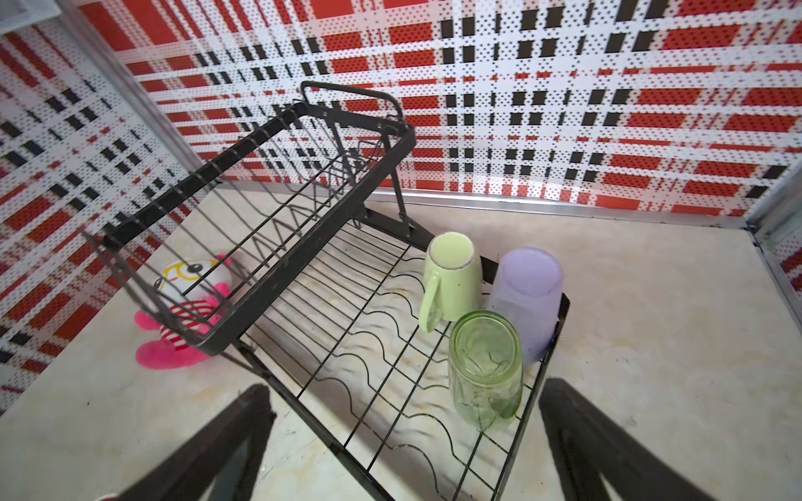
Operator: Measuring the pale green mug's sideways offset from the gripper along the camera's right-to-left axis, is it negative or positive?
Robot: negative
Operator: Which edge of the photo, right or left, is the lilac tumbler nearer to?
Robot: right
